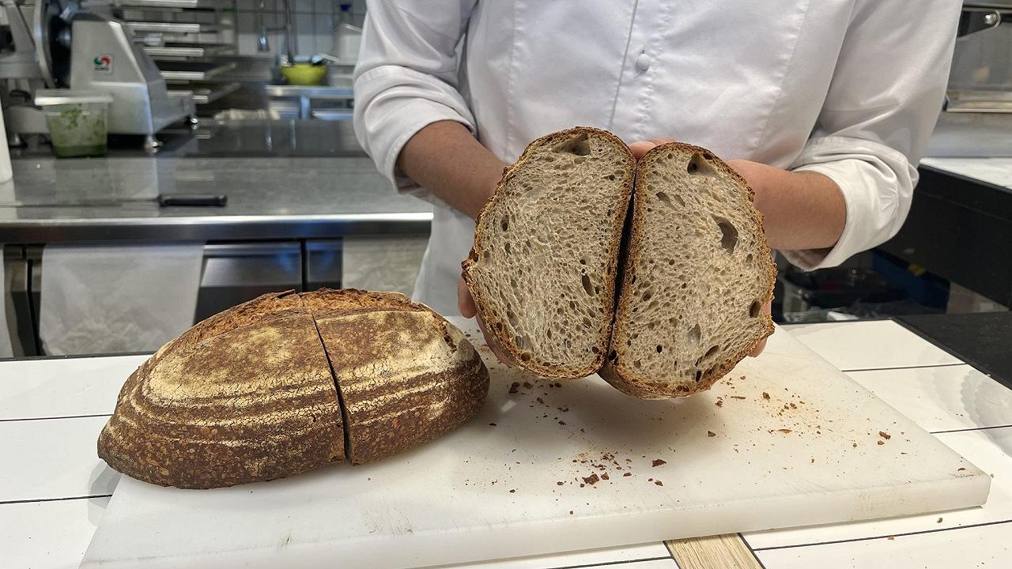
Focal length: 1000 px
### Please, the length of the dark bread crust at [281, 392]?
In real life, the dark bread crust at [281, 392] is about 0.29m long.

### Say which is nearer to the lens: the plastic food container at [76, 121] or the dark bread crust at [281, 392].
In the depth comparison of the plastic food container at [76, 121] and the dark bread crust at [281, 392], the closer one is the dark bread crust.

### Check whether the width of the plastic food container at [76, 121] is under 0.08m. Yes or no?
no

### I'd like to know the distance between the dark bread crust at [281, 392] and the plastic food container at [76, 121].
The distance of the dark bread crust at [281, 392] from the plastic food container at [76, 121] is about 1.30m.

